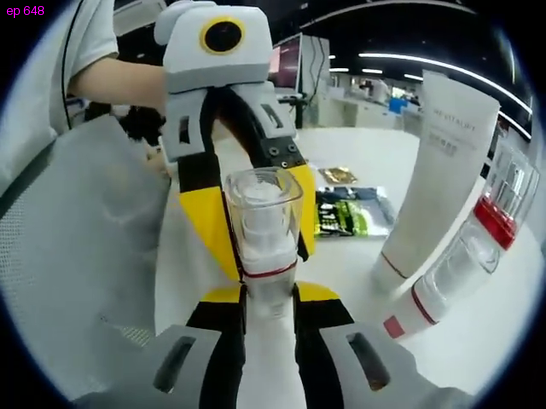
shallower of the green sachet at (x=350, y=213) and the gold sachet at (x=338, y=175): the green sachet
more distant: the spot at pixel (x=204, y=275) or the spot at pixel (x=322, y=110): the spot at pixel (x=322, y=110)
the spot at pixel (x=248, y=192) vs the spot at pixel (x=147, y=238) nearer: the spot at pixel (x=248, y=192)
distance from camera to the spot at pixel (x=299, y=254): 9.1 centimetres
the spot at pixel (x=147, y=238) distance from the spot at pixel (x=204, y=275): 11.9 centimetres
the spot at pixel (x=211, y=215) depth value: 7.9 centimetres
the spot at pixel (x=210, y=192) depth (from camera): 8.1 centimetres
